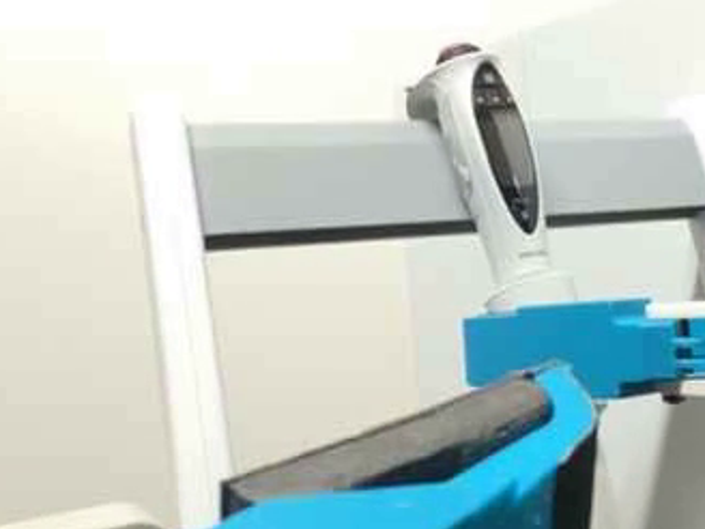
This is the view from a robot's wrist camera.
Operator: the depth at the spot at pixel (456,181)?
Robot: about 16.2 in
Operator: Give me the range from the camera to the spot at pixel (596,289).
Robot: about 21.9 in
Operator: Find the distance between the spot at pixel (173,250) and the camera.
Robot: about 14.4 in
